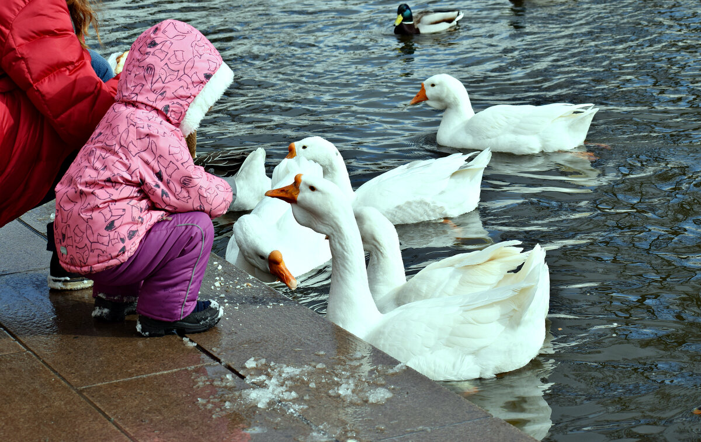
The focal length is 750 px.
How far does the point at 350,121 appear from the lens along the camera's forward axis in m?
9.78

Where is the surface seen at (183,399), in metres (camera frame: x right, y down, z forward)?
(-0.65, 0.70, 2.94)

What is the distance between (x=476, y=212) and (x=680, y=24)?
8382 mm

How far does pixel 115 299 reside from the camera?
3627 millimetres

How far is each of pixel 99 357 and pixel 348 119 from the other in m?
6.91

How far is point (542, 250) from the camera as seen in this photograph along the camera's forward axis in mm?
4359

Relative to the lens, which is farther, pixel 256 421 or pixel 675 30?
pixel 675 30

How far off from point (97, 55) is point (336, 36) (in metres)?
10.00

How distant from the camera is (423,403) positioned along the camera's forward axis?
292 centimetres

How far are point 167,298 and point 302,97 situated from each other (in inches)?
301

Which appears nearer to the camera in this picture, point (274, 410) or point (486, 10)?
point (274, 410)

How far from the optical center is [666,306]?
489 centimetres

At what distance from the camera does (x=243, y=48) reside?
13.5 m

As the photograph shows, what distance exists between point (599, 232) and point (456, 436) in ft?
12.8

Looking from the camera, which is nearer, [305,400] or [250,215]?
[305,400]

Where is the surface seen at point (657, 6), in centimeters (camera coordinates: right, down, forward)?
(597, -417, 1459)

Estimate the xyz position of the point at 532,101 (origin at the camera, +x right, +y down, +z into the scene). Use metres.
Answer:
(2.42, -1.59, 9.98)

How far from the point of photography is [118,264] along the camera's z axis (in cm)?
329

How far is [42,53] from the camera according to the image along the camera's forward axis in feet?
10.9

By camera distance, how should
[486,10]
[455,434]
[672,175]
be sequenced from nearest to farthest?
[455,434]
[672,175]
[486,10]

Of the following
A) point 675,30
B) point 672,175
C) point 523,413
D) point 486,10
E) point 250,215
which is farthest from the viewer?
point 486,10

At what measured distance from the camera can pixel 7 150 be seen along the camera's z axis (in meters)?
3.51

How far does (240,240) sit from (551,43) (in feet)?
28.4
